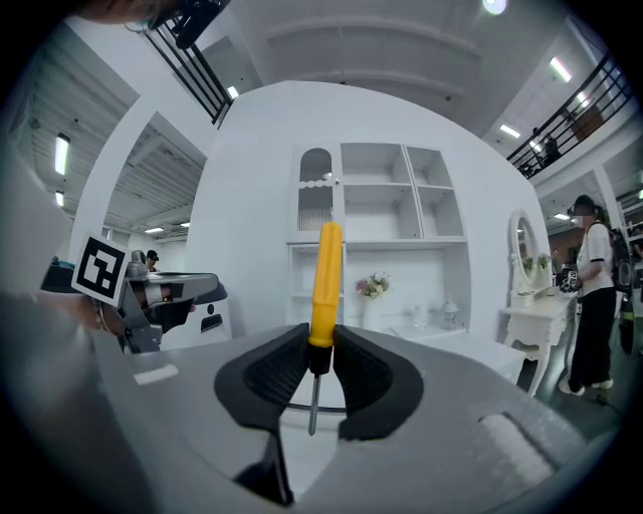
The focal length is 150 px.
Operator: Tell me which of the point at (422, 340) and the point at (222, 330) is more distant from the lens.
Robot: point at (222, 330)
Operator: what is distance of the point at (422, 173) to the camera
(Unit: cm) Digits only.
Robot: 93.7
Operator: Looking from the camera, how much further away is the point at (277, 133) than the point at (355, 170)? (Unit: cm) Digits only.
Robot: 19.0
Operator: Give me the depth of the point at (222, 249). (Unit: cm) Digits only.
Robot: 108.1
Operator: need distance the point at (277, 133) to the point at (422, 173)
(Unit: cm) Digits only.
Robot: 132.1
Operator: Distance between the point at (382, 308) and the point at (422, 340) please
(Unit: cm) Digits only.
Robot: 30.5
